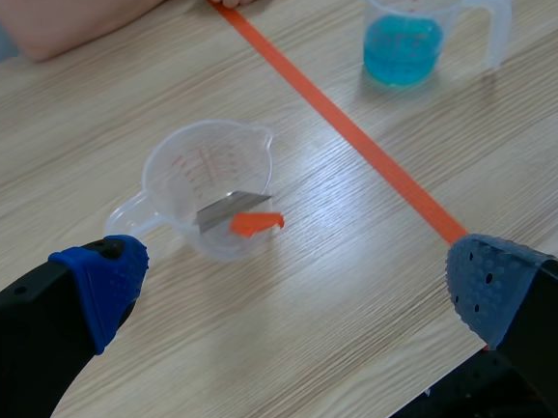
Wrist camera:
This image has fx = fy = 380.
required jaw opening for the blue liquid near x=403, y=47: 73 mm
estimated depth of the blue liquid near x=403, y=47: 350 mm
